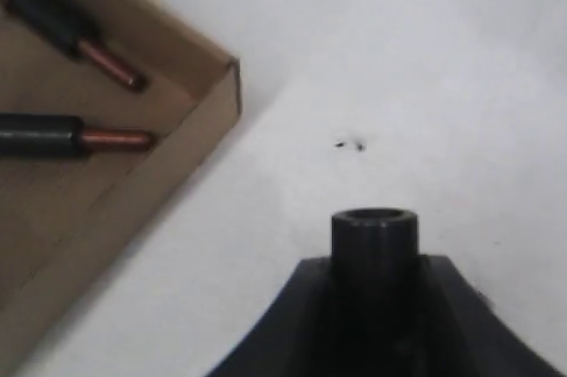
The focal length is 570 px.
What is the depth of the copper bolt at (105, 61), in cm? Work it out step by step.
Actual span ~ 3.5 cm
Edge pixels: (78, 41), (143, 88)
Apparent span = sqrt((143 - 78)**2 + (88 - 41)**2) = 80 px
Distance = focal length * actual span / apparent span = 570 * 3.5 / 80 = 24.9 cm
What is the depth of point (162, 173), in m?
0.233
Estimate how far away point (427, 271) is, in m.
0.106
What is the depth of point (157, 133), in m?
0.262
